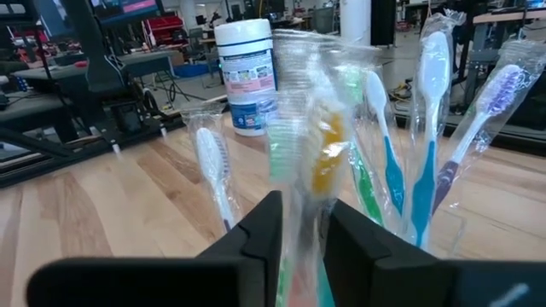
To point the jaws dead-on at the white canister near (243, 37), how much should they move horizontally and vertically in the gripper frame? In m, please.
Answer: left 0.063 m / up 0.078 m
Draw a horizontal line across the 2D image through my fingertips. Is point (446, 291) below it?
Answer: yes
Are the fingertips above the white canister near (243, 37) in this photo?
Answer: no
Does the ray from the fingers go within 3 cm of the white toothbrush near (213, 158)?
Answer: no
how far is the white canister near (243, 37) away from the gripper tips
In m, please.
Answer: about 0.446 m
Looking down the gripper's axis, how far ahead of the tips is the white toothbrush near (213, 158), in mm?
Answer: about 50 mm
